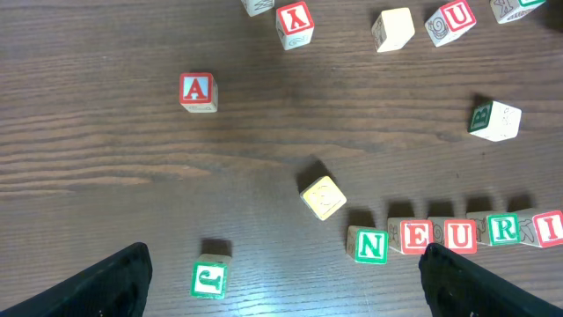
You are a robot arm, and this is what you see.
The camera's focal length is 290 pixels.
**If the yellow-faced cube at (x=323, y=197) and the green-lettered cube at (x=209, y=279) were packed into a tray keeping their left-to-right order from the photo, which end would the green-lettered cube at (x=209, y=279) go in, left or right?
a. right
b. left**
b

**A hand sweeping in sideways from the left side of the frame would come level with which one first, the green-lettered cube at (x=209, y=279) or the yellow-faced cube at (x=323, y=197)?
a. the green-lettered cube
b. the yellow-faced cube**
a

